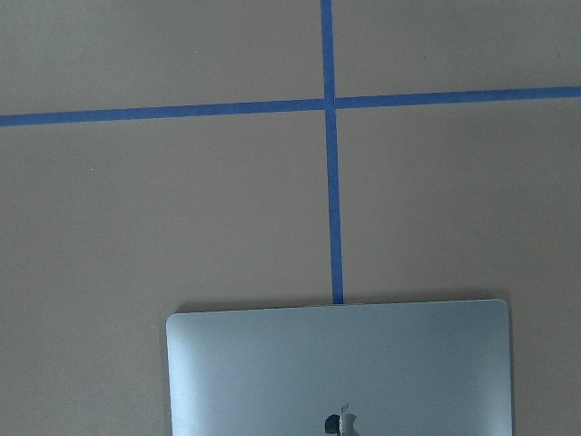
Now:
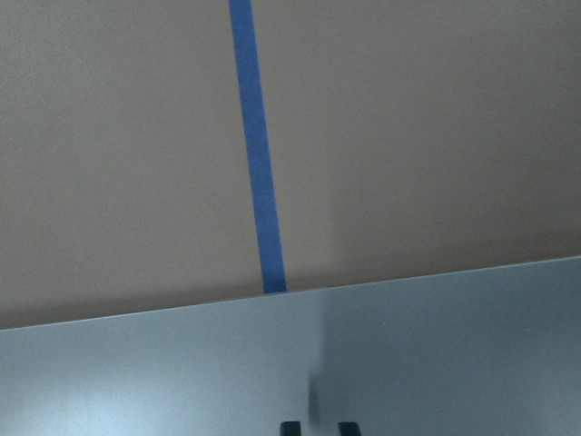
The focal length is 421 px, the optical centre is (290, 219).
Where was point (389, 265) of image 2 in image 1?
[389, 296]
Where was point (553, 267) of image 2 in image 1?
[464, 305]
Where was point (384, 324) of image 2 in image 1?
[384, 324]
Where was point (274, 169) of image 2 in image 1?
[339, 244]
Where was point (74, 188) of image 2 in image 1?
[238, 242]
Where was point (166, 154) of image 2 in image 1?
[286, 231]
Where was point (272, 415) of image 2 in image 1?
[328, 360]
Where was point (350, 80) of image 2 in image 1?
[381, 204]
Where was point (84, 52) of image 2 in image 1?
[248, 173]
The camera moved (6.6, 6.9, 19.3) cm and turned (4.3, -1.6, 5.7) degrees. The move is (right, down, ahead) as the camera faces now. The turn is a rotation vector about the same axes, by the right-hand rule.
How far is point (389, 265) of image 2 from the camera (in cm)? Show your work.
Match in image 1: (389, 296)
Lens distortion: small
Corrected for the turn = (389, 296) rotated by (-4.3, 1.6, -5.7) degrees = (412, 319)
Disparity in y = 319 - 265 = 54 px
Pixels from centre = 319 - 219 = 100 px
Depth = (focal length * move down - pixels from centre * move ahead) / disparity = (421 * 6.9 - 100 * 19.3) / 54 = (2904.9 - 1930) / 54 = 974.9 / 54 = 18.1 cm
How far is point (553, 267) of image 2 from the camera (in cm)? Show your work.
Match in image 1: (464, 305)
Lens distortion: small
Corrected for the turn = (464, 305) rotated by (-4.3, 1.6, -5.7) degrees = (491, 321)
Disparity in x = 491 - 553 = -62 px
Pixels from centre = 491 - 290 = 201 px
Depth = (focal length * move right - pixels from centre * move ahead) / disparity = (421 * 6.6 - 201 * 19.3) / (-62) = (2778.6 - 3879.3) / (-62) = -1100.7 / (-62) = 17.8 cm
